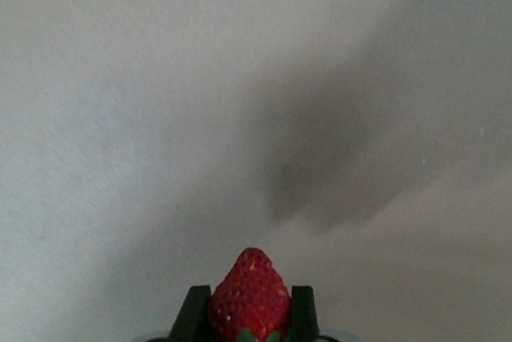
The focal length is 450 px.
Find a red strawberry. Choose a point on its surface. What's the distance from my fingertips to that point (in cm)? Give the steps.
Where the fingertips would meet: pixel (251, 307), depth ~ 16.4 cm
Red strawberry: pixel (251, 310), depth ~ 13.7 cm
Forward = object depth - fingertip depth = 13.7 - 16.4 = -2.7 cm
Right of the fingertips ~ 0.2 cm
Down from the fingertips ~ -0.9 cm
Total distance = sqrt(forward**2 + right**2 + down**2) = sqrt((-2.7)**2 + 0.2**2 + (-0.9)**2) = 2.9 cm
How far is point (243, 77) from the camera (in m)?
0.18
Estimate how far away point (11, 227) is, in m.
0.21
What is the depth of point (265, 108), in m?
0.19
